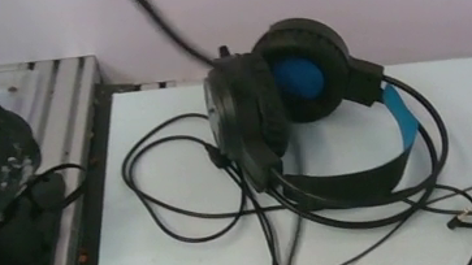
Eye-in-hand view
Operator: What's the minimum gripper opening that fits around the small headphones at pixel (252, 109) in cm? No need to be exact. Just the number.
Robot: 17
